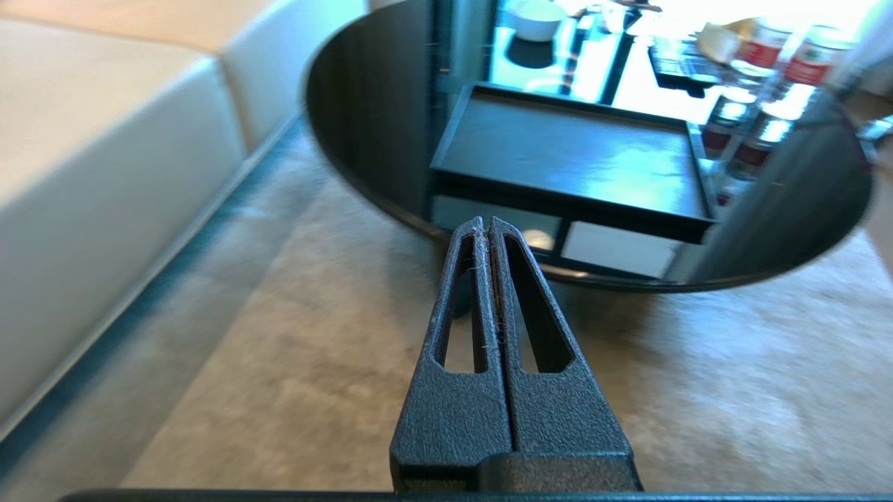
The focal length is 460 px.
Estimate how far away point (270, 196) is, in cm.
125.9
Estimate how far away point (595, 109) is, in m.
0.73
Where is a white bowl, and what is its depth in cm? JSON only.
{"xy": [534, 23], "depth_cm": 91.2}
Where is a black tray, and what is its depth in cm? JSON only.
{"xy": [556, 155], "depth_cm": 64.8}
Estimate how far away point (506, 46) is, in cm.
91.5
